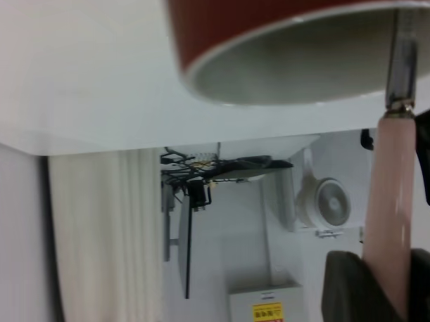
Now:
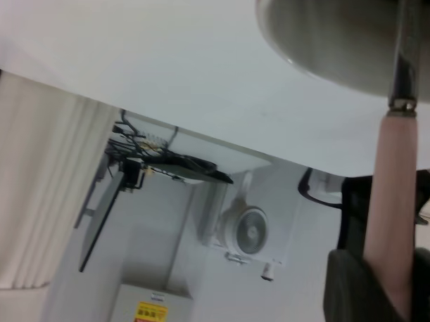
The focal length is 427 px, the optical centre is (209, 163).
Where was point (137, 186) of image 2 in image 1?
[207, 202]
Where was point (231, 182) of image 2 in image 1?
[292, 165]
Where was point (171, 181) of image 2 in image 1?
[236, 184]
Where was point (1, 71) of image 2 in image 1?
[47, 158]
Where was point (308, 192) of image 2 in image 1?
[373, 144]
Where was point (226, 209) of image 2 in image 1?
[299, 191]
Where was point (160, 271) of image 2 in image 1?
[260, 270]
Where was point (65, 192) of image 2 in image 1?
[141, 239]
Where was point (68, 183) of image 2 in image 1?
[141, 230]
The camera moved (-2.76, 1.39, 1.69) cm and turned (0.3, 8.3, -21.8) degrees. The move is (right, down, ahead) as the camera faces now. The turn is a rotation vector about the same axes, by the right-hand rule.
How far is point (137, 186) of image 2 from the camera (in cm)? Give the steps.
Match in image 1: (207, 202)
Lens distortion: small
Without the rotation = (207, 202) rotated by (-0.3, -8.3, 21.8) degrees = (131, 189)
Parallax in x = 131 - 137 = -6 px, too small to triangulate
Estimated depth: about 184.3 cm
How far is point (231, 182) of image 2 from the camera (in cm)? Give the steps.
Match in image 1: (292, 165)
Lens distortion: small
Without the rotation = (292, 165) rotated by (-0.3, -8.3, 21.8) degrees = (224, 186)
Parallax in x = 224 - 231 = -7 px, too small to triangulate
Estimated depth: about 148.4 cm
